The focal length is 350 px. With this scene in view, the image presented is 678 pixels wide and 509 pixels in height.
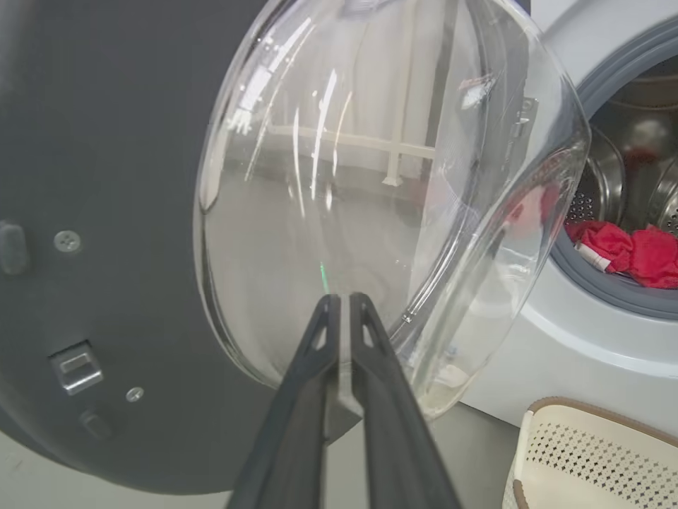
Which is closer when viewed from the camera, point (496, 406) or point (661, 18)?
point (661, 18)

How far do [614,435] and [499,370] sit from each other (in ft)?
0.593

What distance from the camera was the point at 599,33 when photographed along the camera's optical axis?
1.073 ft

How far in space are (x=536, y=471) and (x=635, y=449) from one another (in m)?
0.150

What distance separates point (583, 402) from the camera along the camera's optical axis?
1.627 ft

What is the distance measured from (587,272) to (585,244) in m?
0.052

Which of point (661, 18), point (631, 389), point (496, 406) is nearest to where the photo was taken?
point (661, 18)

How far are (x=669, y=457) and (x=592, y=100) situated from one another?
1.642ft

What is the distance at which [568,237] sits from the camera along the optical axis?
45.8 centimetres

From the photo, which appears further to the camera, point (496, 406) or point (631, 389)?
point (496, 406)

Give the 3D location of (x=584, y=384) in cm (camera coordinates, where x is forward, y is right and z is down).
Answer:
(48.7, 36.8, 19.6)

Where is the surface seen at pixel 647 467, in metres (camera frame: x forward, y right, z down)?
(0.460, 0.457, 0.315)

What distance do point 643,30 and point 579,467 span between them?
0.607 metres

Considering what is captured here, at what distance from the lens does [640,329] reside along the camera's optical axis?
43.1 centimetres

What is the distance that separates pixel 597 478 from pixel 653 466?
0.279 feet

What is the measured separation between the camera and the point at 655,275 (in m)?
0.438

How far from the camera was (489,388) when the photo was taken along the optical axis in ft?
1.924

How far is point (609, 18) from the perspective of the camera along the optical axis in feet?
1.030

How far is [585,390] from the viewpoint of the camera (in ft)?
1.610

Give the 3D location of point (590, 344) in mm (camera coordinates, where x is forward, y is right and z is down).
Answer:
(470, 362, 130)

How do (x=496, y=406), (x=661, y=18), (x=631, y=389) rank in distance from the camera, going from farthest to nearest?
(x=496, y=406) > (x=631, y=389) > (x=661, y=18)

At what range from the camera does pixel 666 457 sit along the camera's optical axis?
442 mm
